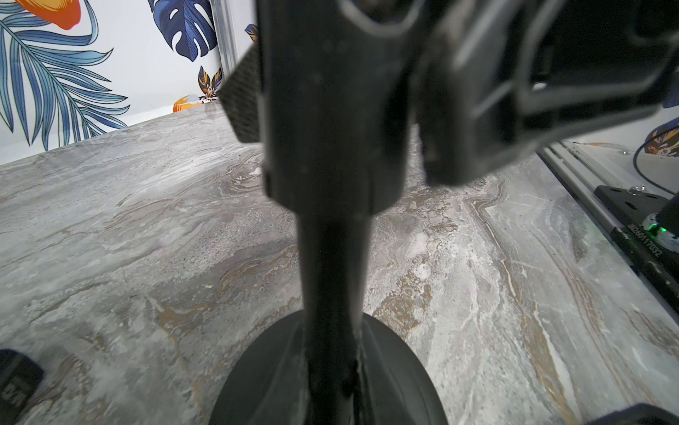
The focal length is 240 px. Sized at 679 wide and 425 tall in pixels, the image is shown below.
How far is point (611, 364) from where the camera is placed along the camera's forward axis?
14.7cm

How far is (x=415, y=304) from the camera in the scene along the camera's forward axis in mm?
174

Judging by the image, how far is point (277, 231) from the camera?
22.6 centimetres

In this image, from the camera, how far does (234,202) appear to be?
0.261 meters

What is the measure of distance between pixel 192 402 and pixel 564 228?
13.85 inches

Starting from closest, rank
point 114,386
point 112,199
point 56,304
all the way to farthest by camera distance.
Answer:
point 114,386 → point 56,304 → point 112,199

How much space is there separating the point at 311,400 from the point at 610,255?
0.309m

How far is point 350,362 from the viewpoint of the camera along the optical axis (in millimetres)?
66

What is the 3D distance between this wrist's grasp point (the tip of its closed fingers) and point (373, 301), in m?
0.085

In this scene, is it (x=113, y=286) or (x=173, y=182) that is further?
(x=173, y=182)

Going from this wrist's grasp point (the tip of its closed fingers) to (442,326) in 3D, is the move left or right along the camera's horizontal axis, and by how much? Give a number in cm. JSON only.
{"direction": "right", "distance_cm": 7.3}

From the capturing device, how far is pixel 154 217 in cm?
23.3

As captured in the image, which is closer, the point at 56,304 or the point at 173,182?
the point at 56,304

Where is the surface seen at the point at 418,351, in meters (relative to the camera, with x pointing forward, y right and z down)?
(0.148, 0.052, 0.088)

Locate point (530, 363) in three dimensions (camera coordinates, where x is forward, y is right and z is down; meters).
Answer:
(0.146, 0.120, 0.094)

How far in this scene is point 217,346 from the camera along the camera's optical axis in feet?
0.470

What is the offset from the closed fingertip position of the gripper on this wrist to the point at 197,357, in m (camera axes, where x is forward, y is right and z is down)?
(0.043, -0.080, 0.035)

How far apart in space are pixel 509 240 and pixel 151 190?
38.4 cm

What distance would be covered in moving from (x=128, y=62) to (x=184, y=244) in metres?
0.443

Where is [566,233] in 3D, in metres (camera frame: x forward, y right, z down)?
(0.246, 0.240, 0.032)

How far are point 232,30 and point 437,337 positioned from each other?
0.725m

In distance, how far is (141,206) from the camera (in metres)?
0.245

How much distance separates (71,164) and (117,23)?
273 mm

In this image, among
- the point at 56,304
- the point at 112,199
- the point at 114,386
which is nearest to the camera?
the point at 114,386

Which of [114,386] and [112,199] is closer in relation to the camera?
[114,386]

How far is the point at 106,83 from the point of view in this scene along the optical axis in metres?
0.418

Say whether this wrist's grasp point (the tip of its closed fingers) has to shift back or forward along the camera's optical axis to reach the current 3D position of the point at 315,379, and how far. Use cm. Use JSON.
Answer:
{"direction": "back", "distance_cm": 2.8}
